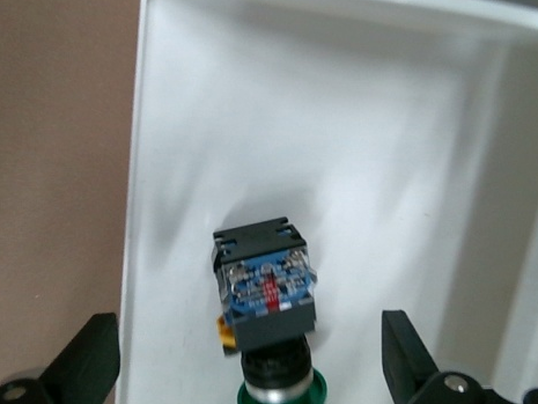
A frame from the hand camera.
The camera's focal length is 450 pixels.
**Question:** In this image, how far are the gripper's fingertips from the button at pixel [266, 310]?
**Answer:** 0.009 m

